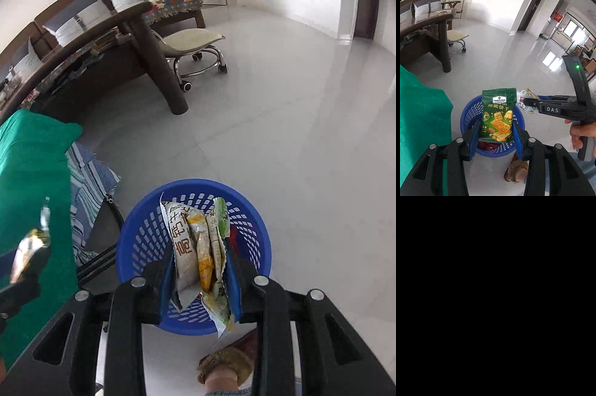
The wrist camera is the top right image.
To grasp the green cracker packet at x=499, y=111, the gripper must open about 38 mm.
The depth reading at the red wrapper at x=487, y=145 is 449 mm.
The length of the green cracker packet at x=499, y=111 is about 69 mm.
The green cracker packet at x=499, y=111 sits 117 mm from the camera.
